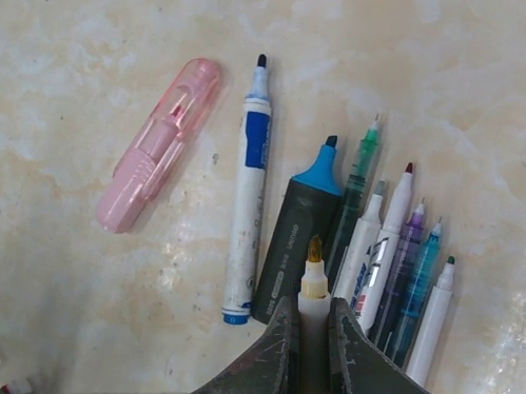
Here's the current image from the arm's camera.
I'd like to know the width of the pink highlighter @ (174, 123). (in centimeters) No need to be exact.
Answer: 3 centimeters wide.
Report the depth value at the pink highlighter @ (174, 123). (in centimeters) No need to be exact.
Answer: 24 centimeters from the camera.
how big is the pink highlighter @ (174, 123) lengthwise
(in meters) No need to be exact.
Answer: I make the pink highlighter @ (174, 123) about 0.11 meters.
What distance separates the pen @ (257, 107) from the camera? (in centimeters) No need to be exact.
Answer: About 23 centimeters.
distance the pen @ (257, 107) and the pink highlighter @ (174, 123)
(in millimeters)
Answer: My estimate is 50 millimeters.
